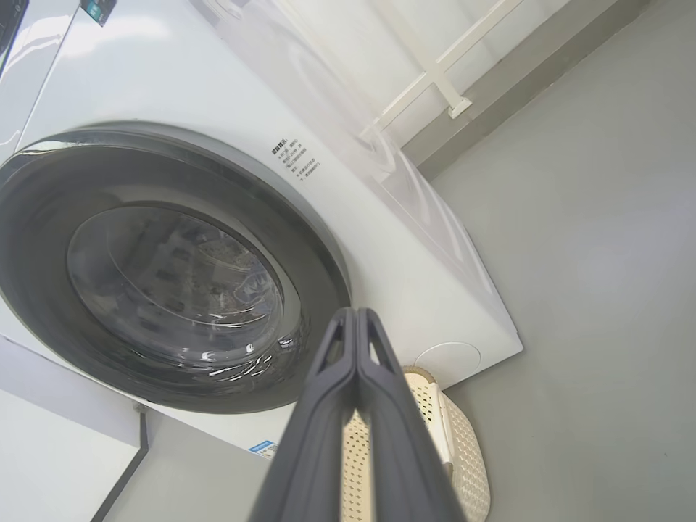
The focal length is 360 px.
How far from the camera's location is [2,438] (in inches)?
55.23

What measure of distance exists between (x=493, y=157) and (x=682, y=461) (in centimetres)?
85.9

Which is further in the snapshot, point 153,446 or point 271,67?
point 153,446

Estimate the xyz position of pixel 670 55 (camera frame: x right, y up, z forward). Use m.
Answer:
(0.714, 0.458, 0.791)

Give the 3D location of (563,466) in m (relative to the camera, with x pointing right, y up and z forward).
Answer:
(0.284, -0.271, 0.442)

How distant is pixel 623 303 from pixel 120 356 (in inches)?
31.27

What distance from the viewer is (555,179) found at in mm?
808

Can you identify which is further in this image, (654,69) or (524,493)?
(654,69)

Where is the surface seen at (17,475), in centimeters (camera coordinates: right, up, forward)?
(-147.9, -95.2, 142.8)

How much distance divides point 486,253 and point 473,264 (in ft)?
0.516

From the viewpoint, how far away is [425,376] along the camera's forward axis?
0.527 m

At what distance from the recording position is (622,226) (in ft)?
2.014

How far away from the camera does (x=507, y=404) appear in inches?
21.73

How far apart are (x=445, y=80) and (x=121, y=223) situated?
1097mm

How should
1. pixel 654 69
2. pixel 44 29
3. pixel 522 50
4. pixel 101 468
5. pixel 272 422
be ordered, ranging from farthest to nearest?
pixel 101 468, pixel 522 50, pixel 654 69, pixel 272 422, pixel 44 29

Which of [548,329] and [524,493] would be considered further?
[548,329]

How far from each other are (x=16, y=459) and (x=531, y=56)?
2536mm

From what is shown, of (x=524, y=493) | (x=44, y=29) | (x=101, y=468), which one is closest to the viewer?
(x=44, y=29)

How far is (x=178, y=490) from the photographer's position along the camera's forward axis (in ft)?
3.770

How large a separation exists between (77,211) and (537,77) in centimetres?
118.1

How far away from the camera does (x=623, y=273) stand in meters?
0.559

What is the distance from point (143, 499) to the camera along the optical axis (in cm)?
130.3

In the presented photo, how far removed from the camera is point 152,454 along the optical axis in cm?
153.8
